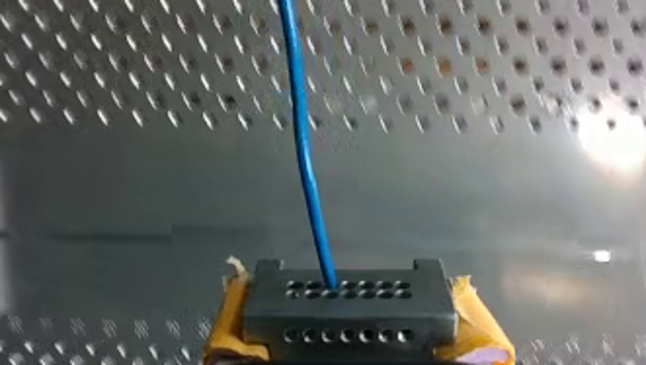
Operator: Find out if point 387,94 is farther than 70 centimetres from the camera
Robot: No.
Operator: What's the distance to point 305,209 from the camera position in cm?
Robot: 34.0 centimetres.
Operator: From this vantage point, how far off is point 53,71 in cm?
Robot: 33.9 centimetres.
Operator: Let me check the distance from point 387,94 to point 53,71. Measure in cm.
Robot: 18.8 centimetres.
Operator: Find out if point 120,90 is farther than 70 centimetres from the camera
Robot: No.
Operator: If I'm looking through this camera, how far away is point 330,151 in cm?
Robot: 33.3 centimetres.
Operator: Not the pixel distance, the real one: how far is point 330,151 from point 120,90 in cm?
Robot: 12.3 centimetres.
